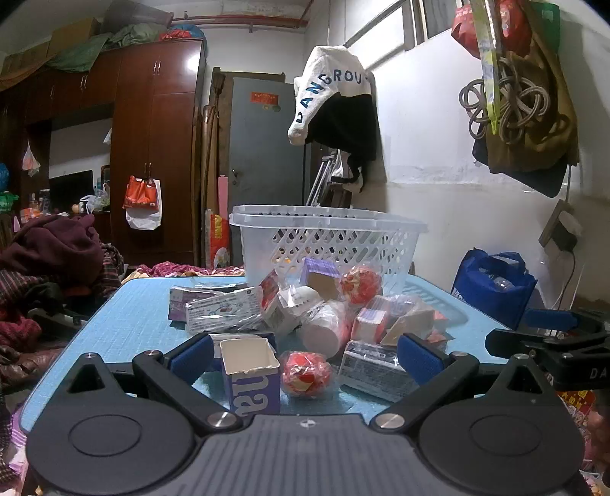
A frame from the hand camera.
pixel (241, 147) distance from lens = 2.57 metres
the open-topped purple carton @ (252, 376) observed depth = 0.18 metres
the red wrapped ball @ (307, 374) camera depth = 0.21 metres
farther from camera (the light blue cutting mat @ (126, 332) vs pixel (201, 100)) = pixel (201, 100)
